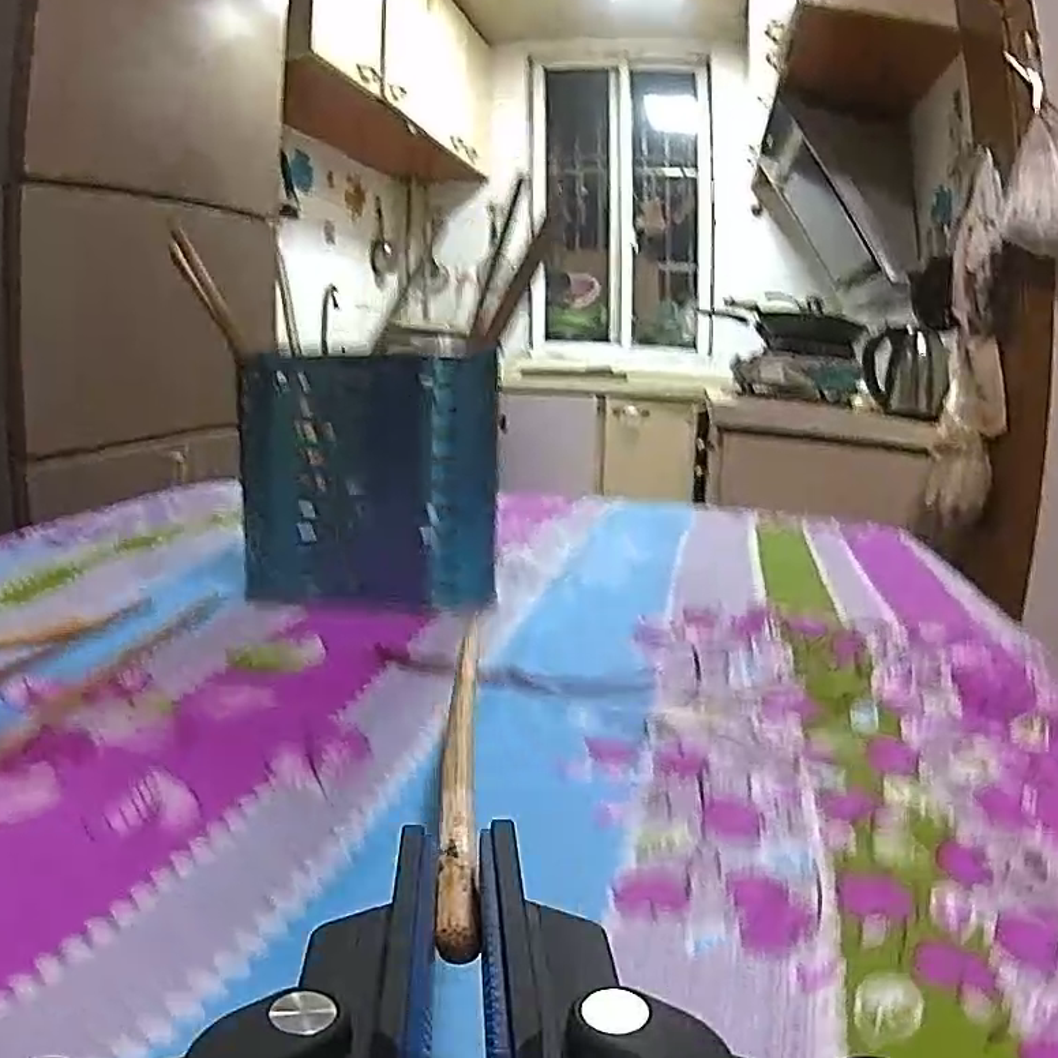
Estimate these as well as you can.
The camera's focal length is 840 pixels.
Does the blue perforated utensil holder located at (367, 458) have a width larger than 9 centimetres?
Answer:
Yes.
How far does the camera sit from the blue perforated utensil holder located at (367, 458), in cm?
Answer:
42.5 centimetres.
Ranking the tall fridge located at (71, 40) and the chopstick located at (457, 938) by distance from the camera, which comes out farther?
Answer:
The tall fridge.
